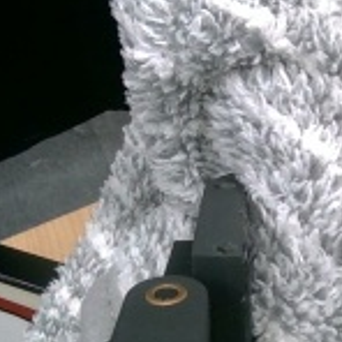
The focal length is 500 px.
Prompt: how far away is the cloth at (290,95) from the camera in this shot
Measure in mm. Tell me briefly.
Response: Along the camera's viewing axis, the cloth at (290,95) is 91 mm out.

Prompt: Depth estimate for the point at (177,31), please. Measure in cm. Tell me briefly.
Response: In camera coordinates, the point at (177,31) has a depth of 9.4 cm.

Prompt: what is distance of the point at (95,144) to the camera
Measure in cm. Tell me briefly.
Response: In this image, the depth of the point at (95,144) is roughly 145.4 cm.

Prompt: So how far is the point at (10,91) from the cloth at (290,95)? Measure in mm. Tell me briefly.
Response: The point at (10,91) and the cloth at (290,95) sit about 1289 mm from each other.

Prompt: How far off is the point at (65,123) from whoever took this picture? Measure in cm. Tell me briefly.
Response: The distance between the lens and the point at (65,123) is 143.1 cm.

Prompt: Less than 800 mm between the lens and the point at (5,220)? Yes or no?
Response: No.

